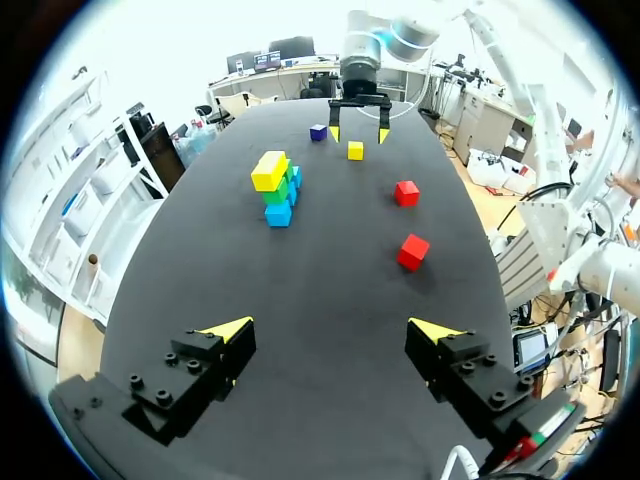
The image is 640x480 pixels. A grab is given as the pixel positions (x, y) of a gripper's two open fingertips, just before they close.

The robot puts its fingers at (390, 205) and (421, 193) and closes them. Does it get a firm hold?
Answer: Yes

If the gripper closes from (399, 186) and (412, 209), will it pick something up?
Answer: Yes

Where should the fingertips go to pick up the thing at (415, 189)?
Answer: [[385, 199], [423, 195]]

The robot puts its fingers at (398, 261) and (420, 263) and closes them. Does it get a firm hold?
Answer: No

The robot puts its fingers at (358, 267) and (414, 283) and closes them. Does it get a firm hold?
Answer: No

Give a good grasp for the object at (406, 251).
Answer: [[395, 246], [427, 265]]

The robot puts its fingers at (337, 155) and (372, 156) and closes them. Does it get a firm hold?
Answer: Yes

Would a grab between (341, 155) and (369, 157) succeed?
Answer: Yes

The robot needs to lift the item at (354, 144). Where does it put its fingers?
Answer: [[343, 153], [367, 155]]

